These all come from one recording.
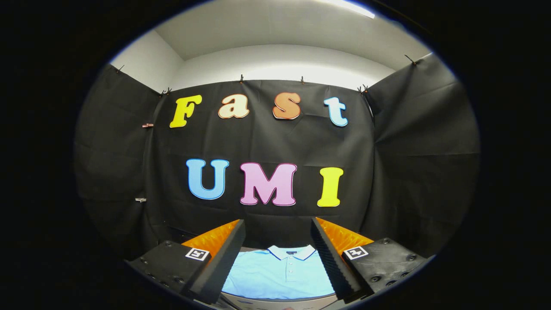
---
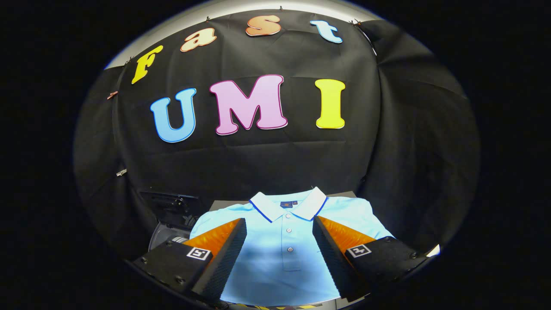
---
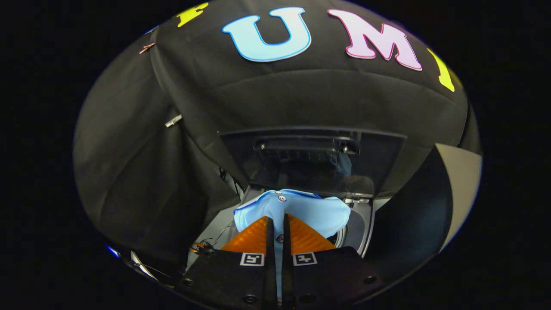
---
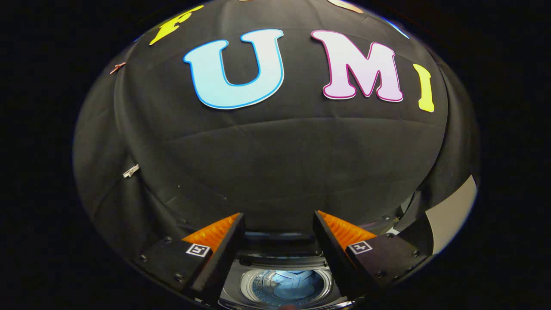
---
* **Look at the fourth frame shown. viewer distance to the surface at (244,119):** 42.9 cm.
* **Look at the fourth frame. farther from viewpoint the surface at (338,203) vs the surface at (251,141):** The surface at (338,203).
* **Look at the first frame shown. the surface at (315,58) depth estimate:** 100.3 cm.
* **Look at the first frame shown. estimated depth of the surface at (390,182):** 68.0 cm.
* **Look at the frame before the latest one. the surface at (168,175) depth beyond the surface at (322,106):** 10.4 cm.
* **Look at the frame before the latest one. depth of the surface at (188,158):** 75.8 cm.
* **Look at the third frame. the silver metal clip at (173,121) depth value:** 59.9 cm.
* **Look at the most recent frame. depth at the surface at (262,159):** 51.0 cm.
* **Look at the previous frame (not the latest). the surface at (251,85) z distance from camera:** 51.7 cm.
